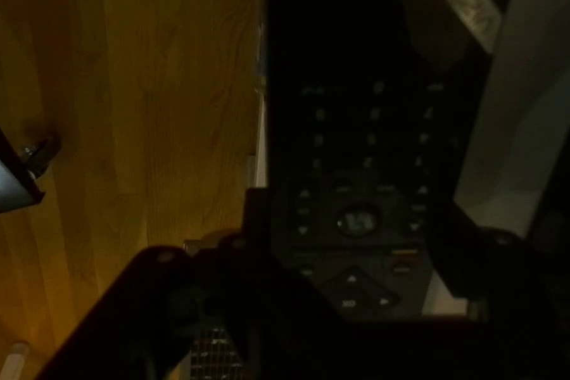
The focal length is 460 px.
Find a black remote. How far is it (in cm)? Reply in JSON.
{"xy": [380, 49], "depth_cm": 11.6}
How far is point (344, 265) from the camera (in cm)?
15.3
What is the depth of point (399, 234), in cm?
14.7
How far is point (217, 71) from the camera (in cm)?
77.4
